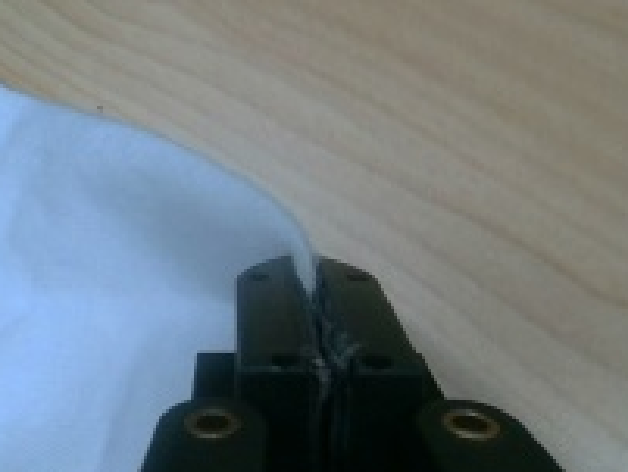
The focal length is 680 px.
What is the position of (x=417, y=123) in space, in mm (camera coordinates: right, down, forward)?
(27, -30, 191)

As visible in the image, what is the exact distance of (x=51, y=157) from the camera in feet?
0.56

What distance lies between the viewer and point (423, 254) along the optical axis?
0.566 ft

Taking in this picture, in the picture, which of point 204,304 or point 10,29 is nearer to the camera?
point 204,304

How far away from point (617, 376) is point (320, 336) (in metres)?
0.10

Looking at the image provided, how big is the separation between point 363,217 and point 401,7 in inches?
2.83

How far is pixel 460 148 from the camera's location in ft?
0.62

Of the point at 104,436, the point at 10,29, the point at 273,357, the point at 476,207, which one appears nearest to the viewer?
the point at 273,357

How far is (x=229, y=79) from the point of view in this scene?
196 millimetres

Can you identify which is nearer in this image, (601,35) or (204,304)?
(204,304)

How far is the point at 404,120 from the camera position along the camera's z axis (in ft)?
0.63

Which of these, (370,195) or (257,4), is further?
(257,4)

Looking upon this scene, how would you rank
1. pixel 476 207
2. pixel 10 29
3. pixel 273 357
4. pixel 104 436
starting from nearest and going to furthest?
pixel 273 357
pixel 104 436
pixel 476 207
pixel 10 29

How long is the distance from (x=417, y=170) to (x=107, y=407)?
9.9 cm

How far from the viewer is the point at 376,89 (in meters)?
0.20

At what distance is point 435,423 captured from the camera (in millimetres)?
73

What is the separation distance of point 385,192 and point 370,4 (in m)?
0.07

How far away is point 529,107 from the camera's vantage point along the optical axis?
0.19m

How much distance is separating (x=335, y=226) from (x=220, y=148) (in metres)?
0.04

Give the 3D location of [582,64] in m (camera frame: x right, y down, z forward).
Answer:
(0.074, -0.047, 0.202)

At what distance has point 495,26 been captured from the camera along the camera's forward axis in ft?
0.68

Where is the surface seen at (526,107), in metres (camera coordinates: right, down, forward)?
(0.056, -0.034, 0.194)

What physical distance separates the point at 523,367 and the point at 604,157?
0.06 m
